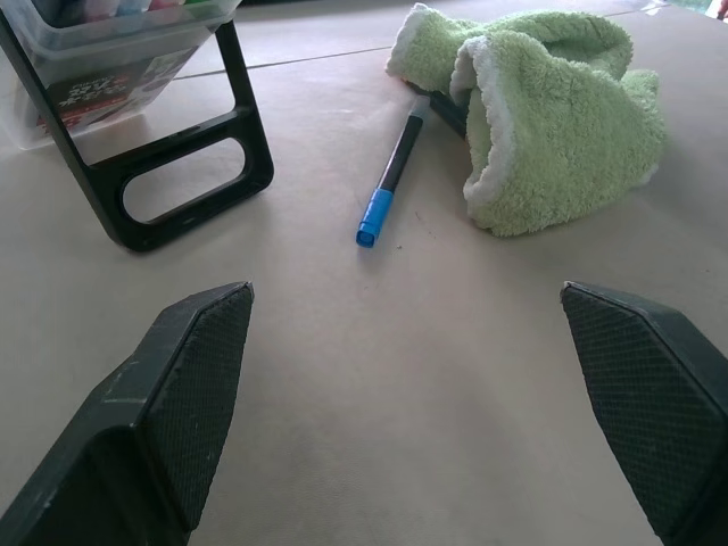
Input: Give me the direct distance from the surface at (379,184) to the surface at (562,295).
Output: 10.9 centimetres
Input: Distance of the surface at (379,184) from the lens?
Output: 19.5 centimetres
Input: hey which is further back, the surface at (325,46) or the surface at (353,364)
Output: The surface at (325,46)
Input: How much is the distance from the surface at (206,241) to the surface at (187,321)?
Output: 10.7 centimetres
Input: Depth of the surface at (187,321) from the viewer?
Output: 7.3 centimetres
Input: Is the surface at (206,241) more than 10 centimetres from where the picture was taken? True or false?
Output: True
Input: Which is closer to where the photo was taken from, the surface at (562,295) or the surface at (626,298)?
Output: The surface at (626,298)
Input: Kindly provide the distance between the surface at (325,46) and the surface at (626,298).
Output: 27.3 centimetres
